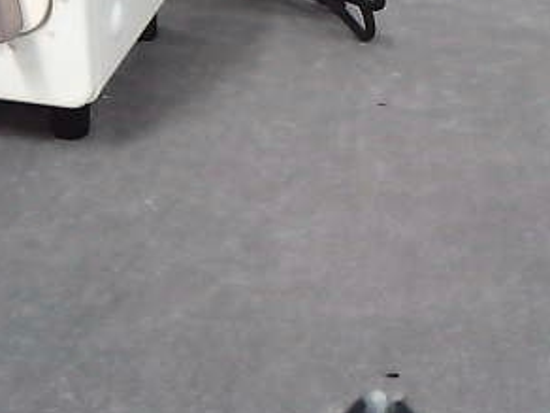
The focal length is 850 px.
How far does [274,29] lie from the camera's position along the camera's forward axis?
1.996 ft

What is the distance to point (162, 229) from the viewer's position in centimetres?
38.1

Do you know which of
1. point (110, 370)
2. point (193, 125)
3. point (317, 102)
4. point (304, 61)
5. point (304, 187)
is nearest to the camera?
point (110, 370)

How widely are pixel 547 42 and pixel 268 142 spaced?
297mm

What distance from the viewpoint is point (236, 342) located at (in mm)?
319

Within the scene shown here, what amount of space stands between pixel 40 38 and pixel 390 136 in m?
0.190

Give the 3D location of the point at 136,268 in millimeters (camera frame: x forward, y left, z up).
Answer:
(355, 56, -26)

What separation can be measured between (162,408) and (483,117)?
0.305 metres

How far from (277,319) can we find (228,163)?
126mm

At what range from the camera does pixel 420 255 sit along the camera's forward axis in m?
0.378

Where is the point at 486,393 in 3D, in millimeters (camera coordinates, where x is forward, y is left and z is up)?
(304, -78, -69)

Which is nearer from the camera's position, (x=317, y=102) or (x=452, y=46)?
(x=317, y=102)

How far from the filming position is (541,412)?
296 mm

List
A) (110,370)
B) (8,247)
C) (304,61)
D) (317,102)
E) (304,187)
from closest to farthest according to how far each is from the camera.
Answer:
(110,370)
(8,247)
(304,187)
(317,102)
(304,61)

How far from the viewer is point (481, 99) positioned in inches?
21.15

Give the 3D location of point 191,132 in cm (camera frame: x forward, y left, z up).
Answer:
(46.1, 4.4, 3.9)

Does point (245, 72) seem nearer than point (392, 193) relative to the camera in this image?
No

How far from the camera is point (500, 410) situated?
0.296m

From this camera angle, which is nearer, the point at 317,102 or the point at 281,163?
the point at 281,163

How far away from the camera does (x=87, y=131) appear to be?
0.445 meters

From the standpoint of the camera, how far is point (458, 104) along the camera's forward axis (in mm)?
528

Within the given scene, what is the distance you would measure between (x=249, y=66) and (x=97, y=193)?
0.586 feet

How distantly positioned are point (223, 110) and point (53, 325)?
199mm
